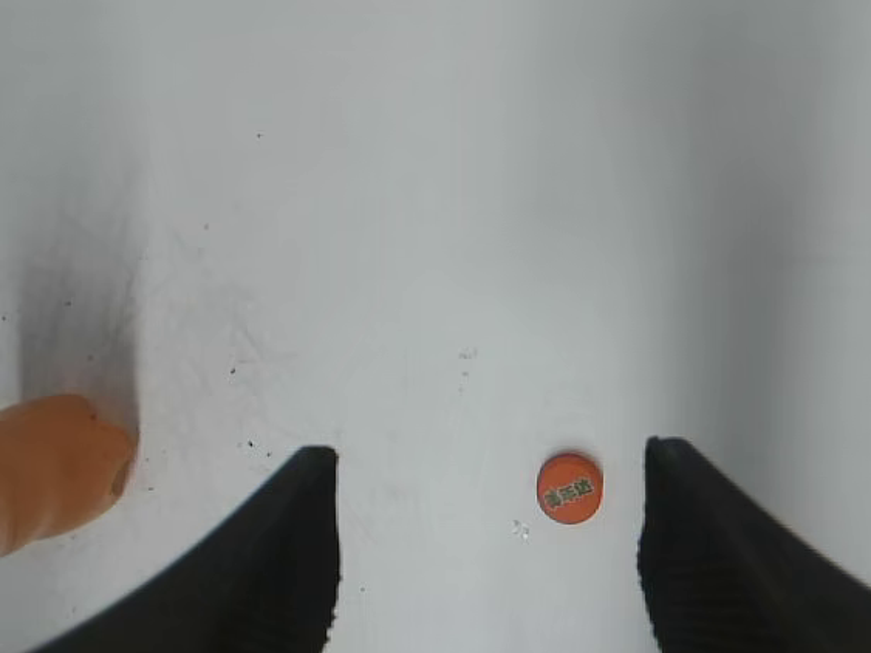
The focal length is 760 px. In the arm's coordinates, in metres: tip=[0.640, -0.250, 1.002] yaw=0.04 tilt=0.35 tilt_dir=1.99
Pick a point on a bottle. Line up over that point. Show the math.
Bottle: at (64, 457)
Going straight down, the gripper lands at: (547, 347)
Offset right in the image ≈ -0.202 m
Offset up in the image ≈ -0.043 m
Image right, in the arm's axes = (cos(yaw), sin(yaw)) = (cos(0.04), sin(0.04)) = (0.999, 0.040)
Image up, in the arm's axes = (-sin(yaw), cos(yaw)) = (-0.040, 0.999)
Move = offset right × image right + offset up × image up = -0.202 × (0.999, 0.040) + (-0.043) × (-0.040, 0.999) = (-0.200, -0.051) m
Goal = tip + move = (0.640, -0.250) + (-0.200, -0.051) = (0.440, -0.301) m
Distance to move = √((-0.200)² + (-0.051)²) = 0.206 m
Lined up already (within 0.02 m)? 0.206 ≥ 0.02, so no
